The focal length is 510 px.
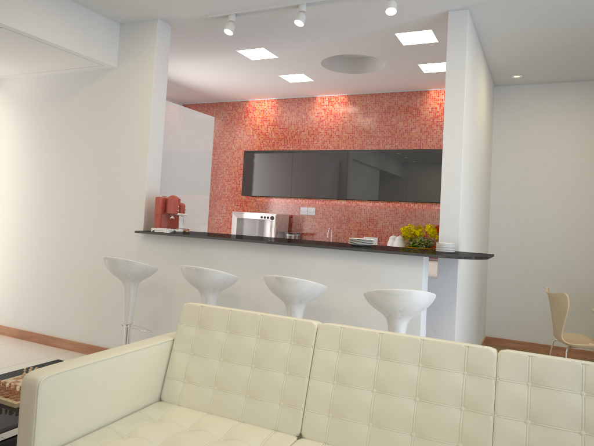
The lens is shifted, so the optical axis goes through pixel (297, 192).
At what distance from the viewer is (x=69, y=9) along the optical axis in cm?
448

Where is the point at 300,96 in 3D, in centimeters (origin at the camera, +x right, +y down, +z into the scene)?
(5, -142, 759)

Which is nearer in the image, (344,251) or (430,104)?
(344,251)

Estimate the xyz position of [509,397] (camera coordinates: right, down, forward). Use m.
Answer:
(0.82, 0.79, 1.98)

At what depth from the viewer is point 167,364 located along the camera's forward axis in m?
2.65

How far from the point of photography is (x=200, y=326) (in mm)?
2652

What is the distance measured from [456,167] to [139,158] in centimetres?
283

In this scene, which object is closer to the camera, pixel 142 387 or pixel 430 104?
pixel 142 387

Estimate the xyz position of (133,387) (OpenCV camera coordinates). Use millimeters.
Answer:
(-772, 918, 2429)

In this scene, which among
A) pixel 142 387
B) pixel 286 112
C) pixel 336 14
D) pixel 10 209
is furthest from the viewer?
pixel 286 112

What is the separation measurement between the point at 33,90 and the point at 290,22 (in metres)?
2.90

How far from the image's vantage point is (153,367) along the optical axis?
2.55m

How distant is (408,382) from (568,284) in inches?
183

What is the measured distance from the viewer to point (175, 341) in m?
2.67

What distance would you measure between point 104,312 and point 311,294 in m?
2.40

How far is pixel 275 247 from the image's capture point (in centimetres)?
410

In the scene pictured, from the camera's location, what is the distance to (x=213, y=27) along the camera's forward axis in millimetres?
4946

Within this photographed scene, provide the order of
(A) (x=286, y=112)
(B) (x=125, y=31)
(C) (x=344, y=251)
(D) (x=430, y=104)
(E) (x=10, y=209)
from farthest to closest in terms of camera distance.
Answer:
(A) (x=286, y=112) → (D) (x=430, y=104) → (E) (x=10, y=209) → (B) (x=125, y=31) → (C) (x=344, y=251)

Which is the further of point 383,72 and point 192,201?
point 383,72

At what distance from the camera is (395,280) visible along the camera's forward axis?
3.67 m

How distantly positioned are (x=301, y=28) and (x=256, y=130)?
10.4 feet

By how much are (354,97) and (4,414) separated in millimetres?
5813

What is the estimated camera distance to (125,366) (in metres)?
2.38
